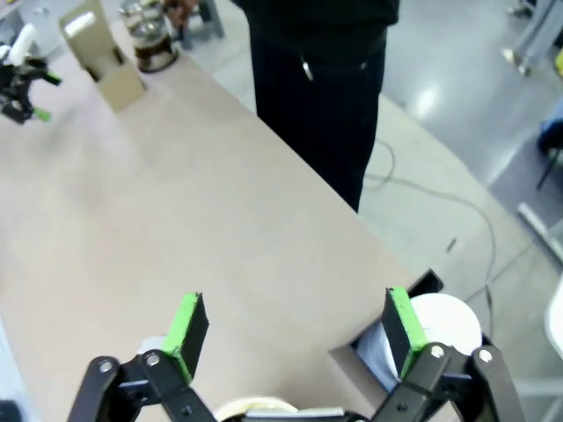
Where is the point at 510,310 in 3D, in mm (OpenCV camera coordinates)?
(1089, 443, 1205)

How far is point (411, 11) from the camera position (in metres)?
2.339

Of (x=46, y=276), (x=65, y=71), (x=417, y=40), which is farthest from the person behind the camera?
(x=417, y=40)

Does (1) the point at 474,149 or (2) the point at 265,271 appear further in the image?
(1) the point at 474,149

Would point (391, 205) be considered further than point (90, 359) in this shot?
Yes

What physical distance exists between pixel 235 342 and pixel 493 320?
4.407ft

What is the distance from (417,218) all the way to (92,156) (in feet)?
4.481

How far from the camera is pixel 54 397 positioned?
1.124 ft

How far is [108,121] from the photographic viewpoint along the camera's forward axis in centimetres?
57.0

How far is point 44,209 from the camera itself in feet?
1.597

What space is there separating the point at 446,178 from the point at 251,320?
149.6cm

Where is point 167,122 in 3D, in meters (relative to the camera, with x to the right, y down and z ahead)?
(-0.214, -0.178, 0.559)

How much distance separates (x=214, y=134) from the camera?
0.542m

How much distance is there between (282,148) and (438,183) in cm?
129.3

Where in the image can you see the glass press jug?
(151,46)

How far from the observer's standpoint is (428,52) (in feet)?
6.739

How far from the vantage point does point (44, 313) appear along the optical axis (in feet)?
1.321

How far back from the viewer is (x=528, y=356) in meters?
1.096
